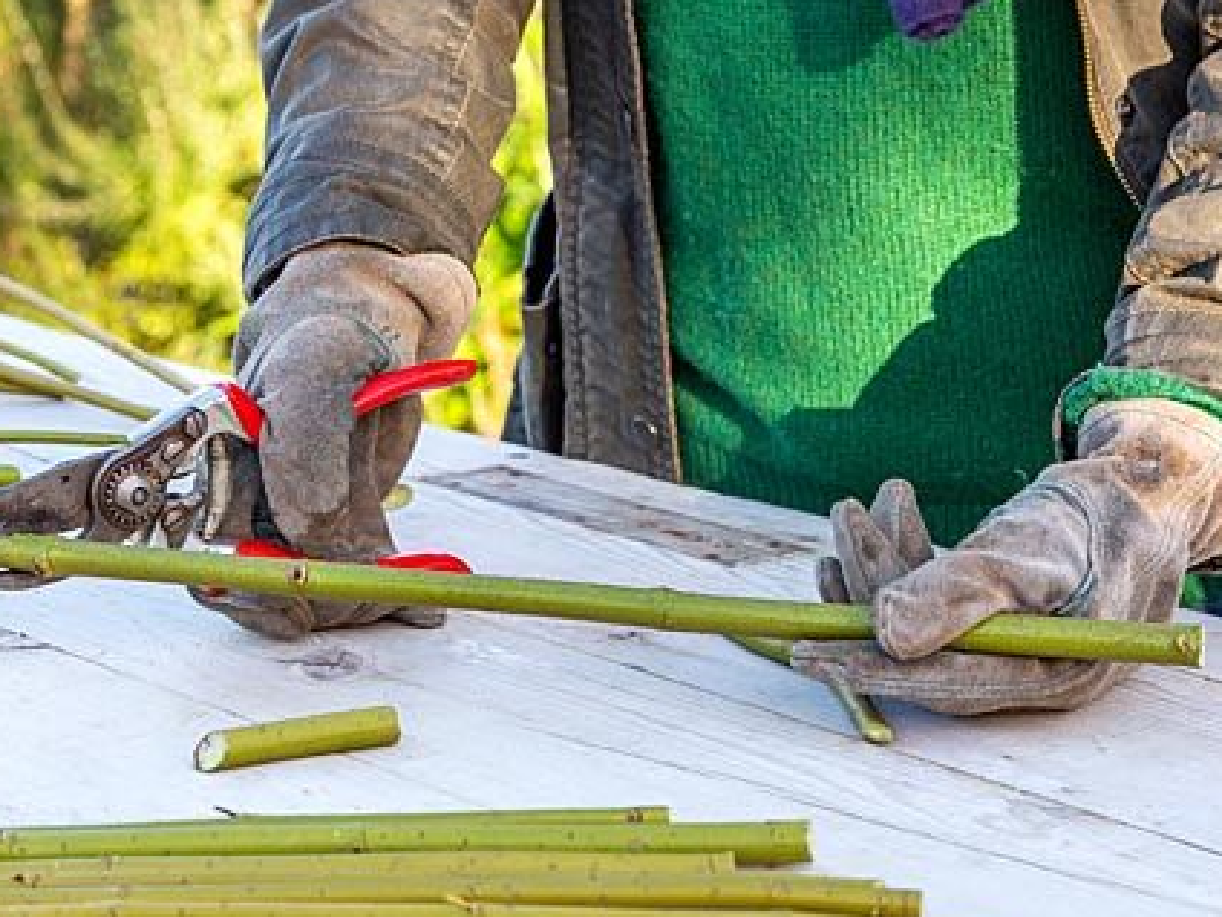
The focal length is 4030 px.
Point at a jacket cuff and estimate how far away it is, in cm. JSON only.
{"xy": [353, 211], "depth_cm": 162.2}
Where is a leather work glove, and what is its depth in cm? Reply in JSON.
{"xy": [1041, 560], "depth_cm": 134.6}
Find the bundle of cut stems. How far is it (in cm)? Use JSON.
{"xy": [301, 901], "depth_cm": 115.4}
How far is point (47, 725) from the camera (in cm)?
133.9
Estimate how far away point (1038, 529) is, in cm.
135.9
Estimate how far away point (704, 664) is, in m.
1.414
